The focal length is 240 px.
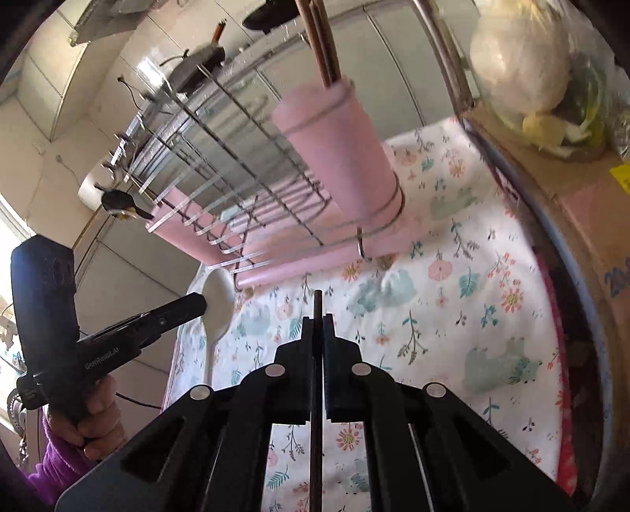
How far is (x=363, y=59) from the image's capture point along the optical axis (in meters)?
0.542

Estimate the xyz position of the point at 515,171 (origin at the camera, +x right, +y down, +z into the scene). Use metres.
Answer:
(0.207, -0.092, 0.177)

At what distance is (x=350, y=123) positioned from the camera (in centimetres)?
13.3

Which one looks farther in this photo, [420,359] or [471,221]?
[471,221]

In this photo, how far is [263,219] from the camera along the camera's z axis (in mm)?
321

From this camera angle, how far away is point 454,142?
248mm

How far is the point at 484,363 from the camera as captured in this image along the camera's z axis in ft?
0.445

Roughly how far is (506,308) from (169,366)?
3.631 ft

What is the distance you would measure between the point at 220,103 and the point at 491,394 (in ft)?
3.114

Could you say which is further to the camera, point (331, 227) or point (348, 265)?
point (348, 265)

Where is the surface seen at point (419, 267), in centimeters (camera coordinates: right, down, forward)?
(9.6, 0.7, 21.2)

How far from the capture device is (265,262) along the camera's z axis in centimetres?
27.6

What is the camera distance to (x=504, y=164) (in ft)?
0.637

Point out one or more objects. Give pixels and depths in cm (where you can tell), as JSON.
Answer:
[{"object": "dark chopstick", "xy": [317, 310]}, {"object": "floral worktop", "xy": [452, 315], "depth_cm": 17.0}]

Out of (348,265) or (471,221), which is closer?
(471,221)

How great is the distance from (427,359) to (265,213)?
0.273 metres

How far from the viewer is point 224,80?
58.5cm

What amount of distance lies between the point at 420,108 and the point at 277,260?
0.758 metres
